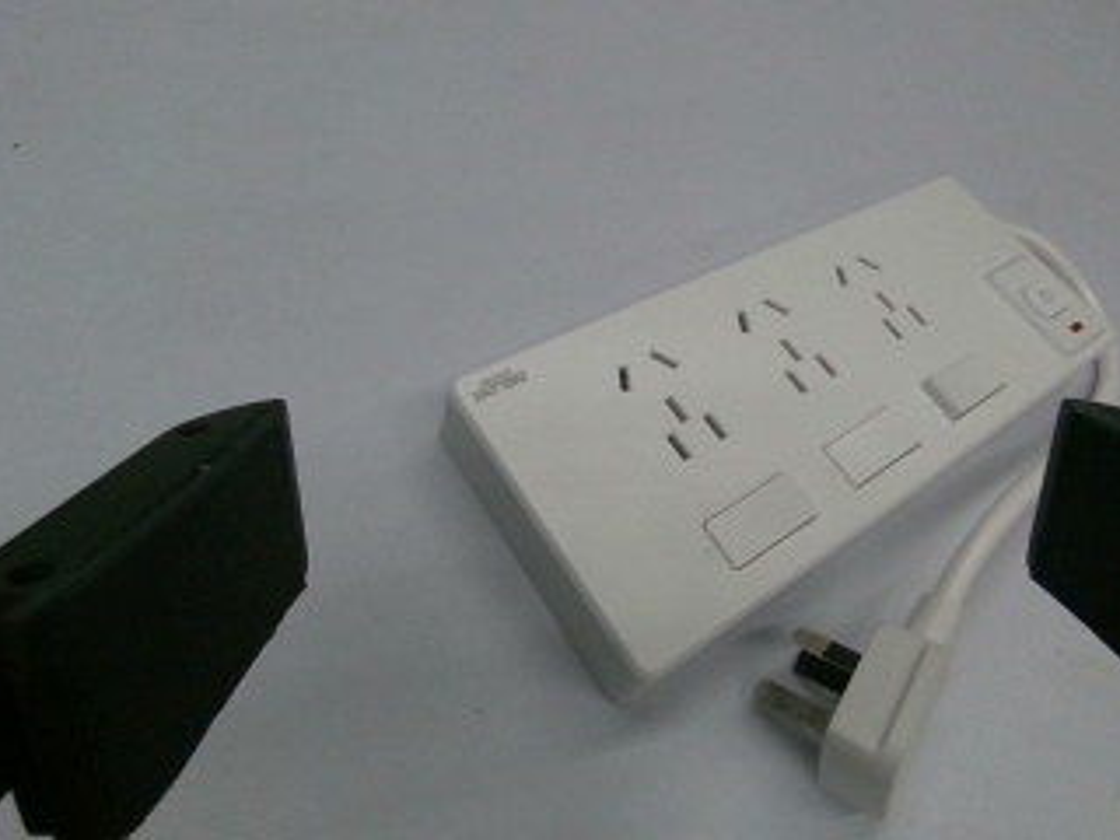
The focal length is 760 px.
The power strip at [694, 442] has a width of 85 millimeters.
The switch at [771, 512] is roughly 14 millimeters across.
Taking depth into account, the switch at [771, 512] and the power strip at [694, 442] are 26 millimeters apart.
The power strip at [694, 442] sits 195 millimeters from the camera.
